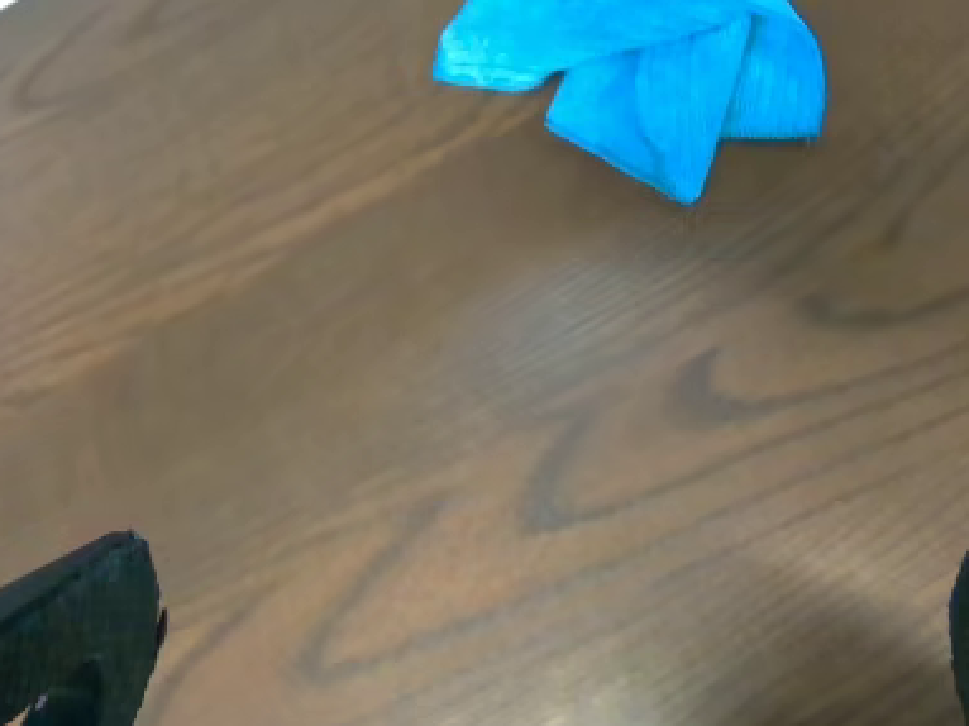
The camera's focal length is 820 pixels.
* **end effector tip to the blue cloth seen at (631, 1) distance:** 17 in.
